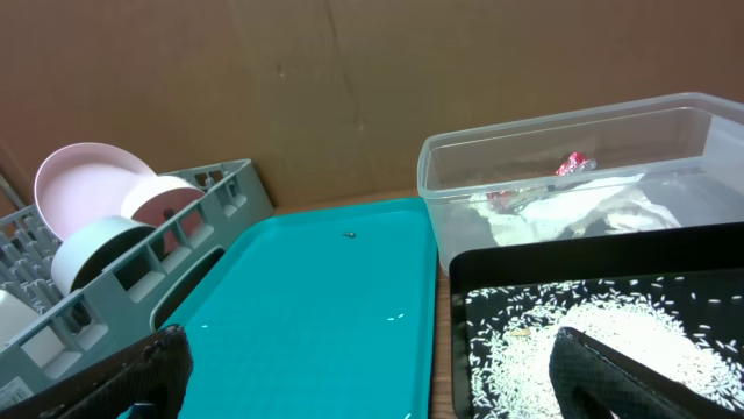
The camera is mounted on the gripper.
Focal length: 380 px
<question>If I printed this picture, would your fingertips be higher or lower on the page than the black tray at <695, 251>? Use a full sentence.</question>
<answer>The fingertips are lower in the picture.</answer>
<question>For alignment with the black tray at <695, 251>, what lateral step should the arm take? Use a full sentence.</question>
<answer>Laterally, the black tray at <695, 251> lies away from the gripper tips by 27.9 cm to the right.</answer>
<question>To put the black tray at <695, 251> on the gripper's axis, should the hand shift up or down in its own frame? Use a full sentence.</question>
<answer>For pointing at the black tray at <695, 251>, the required vertical shift in the tool frame is down.</answer>
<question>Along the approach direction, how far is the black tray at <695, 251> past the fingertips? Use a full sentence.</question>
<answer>In the gripper's forward direction, the gap from the tips to the black tray at <695, 251> measures 20.7 cm.</answer>
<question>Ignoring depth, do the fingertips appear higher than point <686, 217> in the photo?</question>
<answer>No.</answer>
